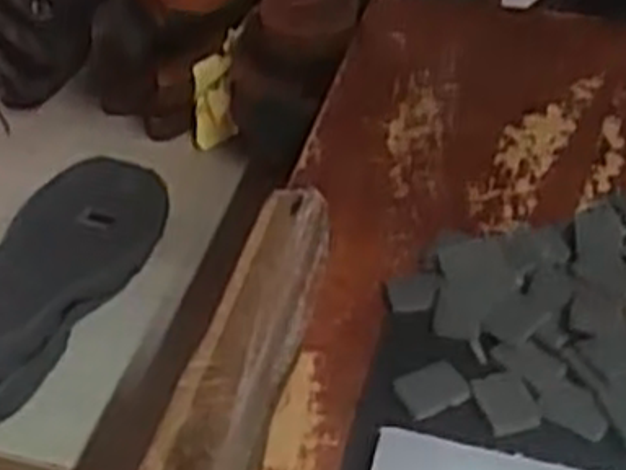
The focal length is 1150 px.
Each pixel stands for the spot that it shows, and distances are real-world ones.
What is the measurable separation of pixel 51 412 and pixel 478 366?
339 millimetres

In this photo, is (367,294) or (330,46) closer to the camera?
(367,294)

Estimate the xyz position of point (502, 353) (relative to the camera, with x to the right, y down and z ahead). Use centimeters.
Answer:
(9.0, 5.6, 55.7)

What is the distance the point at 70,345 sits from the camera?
80.2cm

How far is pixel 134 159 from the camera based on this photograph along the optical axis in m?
0.995

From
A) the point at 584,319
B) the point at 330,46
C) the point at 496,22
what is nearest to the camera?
the point at 584,319

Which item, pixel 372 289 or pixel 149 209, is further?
pixel 149 209

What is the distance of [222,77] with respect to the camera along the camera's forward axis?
39.66 inches

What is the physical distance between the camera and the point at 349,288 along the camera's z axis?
23.67 inches

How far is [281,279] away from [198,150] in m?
0.492

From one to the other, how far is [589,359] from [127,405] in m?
0.367

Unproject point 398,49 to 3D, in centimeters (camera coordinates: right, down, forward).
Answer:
(5.8, -12.6, 78.8)

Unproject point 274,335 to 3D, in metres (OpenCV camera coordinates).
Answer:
(-0.018, 0.048, 0.550)

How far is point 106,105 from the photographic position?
3.471 feet

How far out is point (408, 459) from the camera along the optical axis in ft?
1.604

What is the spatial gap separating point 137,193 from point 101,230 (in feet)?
0.196

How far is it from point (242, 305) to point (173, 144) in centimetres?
50.0

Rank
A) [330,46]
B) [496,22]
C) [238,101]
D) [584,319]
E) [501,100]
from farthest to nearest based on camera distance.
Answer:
[238,101]
[330,46]
[496,22]
[501,100]
[584,319]

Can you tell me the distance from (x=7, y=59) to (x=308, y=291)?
0.584 m

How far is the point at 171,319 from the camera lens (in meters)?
0.879

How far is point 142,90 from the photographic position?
1017mm

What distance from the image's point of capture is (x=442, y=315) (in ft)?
1.890

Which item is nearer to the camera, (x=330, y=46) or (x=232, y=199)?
(x=330, y=46)
